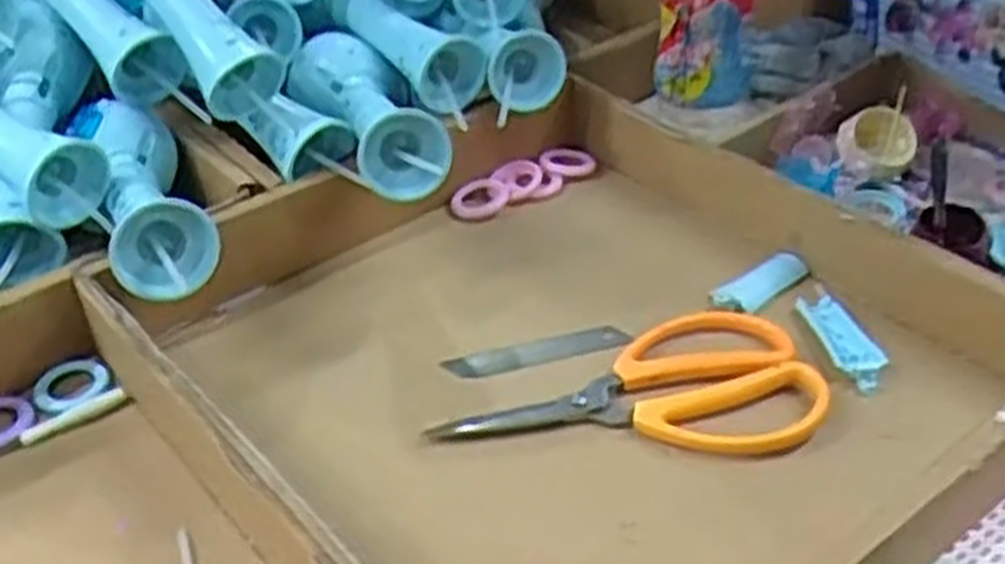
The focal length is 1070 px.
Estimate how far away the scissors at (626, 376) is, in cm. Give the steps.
Opposite edges: (433, 427), (799, 445)
True span across the line of sight: about 18.5 cm
Apparent span = sqrt((799 - 433)^2 + (445 - 427)^2) = 366 px
Depth = focal length * true span / apparent span = 1070 * 18.5 / 366 = 54.1 cm
